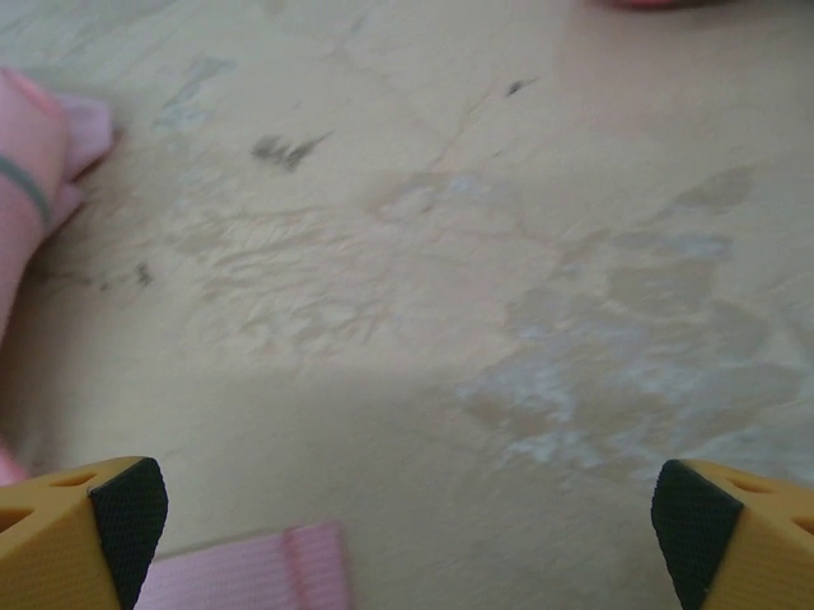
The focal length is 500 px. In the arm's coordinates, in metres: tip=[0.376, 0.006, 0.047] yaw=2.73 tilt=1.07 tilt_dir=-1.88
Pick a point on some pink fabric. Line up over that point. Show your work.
Pink fabric: pixel (293, 571)
Spot straight below the gripper: (434, 519)
Error right in the picture: about -0.036 m
Error up in the picture: about -0.011 m
Picture right, in the arm's axes = (cos(yaw), sin(yaw)) = (cos(2.73), sin(2.73)) = (-0.916, 0.400)
Picture up, in the arm's axes = (-sin(yaw), cos(yaw)) = (-0.400, -0.916)
Move = error right * picture right + error up * picture up = -0.036 * (-0.916, 0.400) + (-0.011) * (-0.400, -0.916) = (0.037, -0.004) m
New position = tip + move = (0.376, 0.006) + (0.037, -0.004) = (0.413, 0.002) m
Length of the move = sqrt(0.037^2 + (-0.004)^2) = 0.037 m
Lined up before moving (within 0.02 m)? 0.037 >= 0.02, so no
